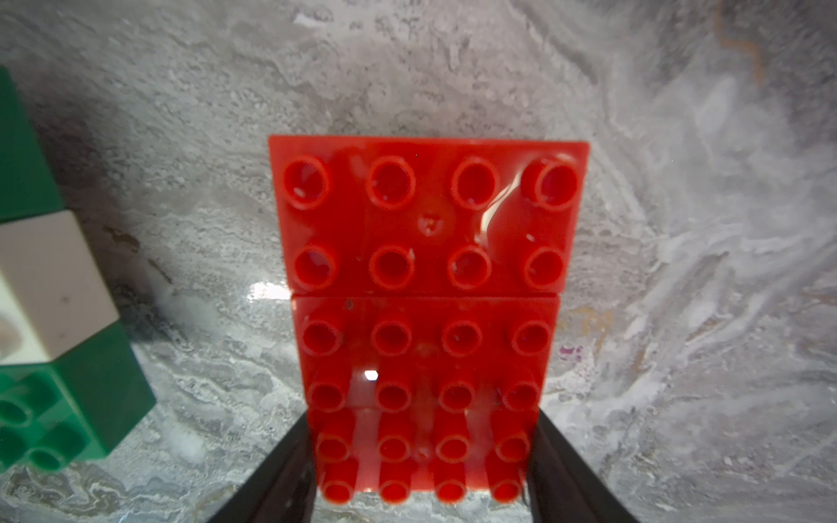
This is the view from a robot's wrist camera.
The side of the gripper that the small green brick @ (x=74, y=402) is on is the left.
